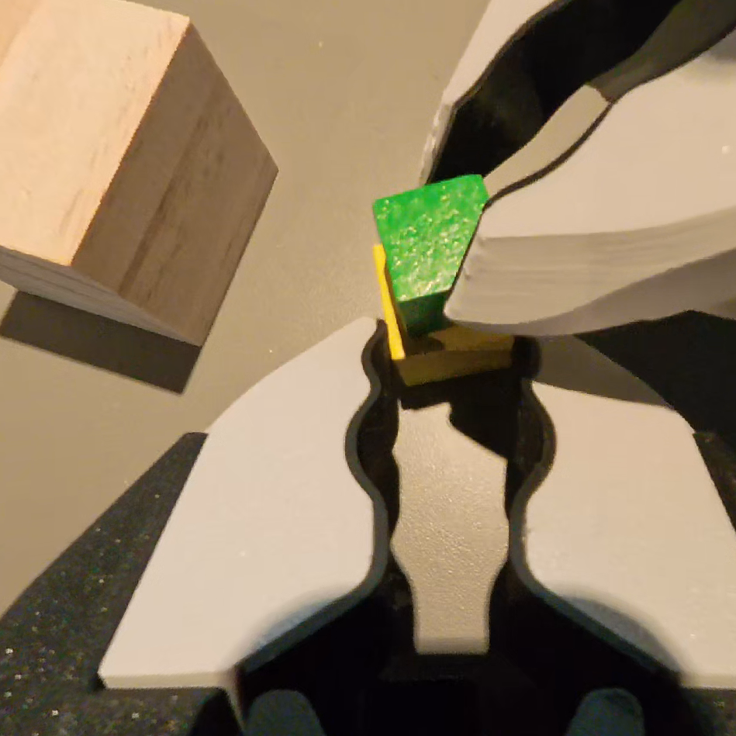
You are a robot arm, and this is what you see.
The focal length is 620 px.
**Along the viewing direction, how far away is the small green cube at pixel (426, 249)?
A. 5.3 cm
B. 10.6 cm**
B. 10.6 cm

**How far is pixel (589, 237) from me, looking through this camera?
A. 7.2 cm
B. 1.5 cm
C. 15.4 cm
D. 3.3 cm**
A. 7.2 cm

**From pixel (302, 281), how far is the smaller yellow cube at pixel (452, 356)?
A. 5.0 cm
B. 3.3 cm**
A. 5.0 cm

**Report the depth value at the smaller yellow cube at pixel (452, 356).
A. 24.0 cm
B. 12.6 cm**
B. 12.6 cm

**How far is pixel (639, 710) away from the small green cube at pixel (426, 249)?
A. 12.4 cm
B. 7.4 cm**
B. 7.4 cm

